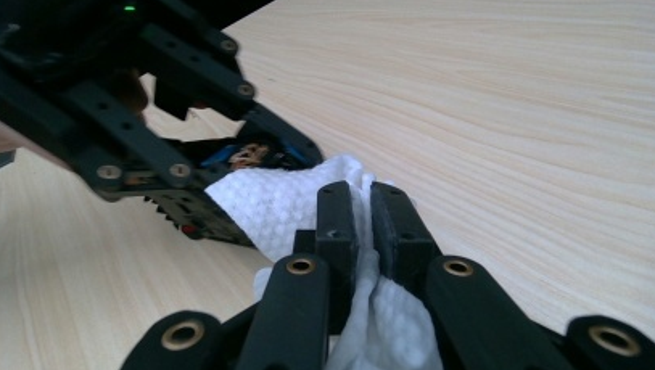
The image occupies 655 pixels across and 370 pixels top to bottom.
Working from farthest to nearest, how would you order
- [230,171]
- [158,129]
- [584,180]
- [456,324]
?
[158,129] > [584,180] > [230,171] > [456,324]

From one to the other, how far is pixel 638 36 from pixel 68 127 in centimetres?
34.8

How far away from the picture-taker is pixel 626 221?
16.0 centimetres

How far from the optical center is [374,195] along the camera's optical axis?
107 millimetres

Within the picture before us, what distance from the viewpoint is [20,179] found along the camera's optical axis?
355mm

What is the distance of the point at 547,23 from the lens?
0.297m

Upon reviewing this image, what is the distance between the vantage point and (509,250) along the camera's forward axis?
0.166 metres

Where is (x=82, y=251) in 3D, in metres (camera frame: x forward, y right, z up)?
(0.247, -0.175, -0.048)

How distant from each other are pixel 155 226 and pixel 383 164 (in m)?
0.165

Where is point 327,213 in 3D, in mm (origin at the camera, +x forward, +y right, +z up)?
(84, 0, -7)

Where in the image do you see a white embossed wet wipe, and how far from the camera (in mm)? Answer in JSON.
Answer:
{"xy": [284, 203], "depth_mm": 104}

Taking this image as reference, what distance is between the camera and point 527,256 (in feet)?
0.529

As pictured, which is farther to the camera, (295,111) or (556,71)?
(295,111)

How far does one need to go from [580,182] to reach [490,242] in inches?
2.35

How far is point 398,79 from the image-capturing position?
29.5 cm

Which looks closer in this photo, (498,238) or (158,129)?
(498,238)

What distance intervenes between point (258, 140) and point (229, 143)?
0.046ft

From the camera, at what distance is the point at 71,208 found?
29.1 centimetres
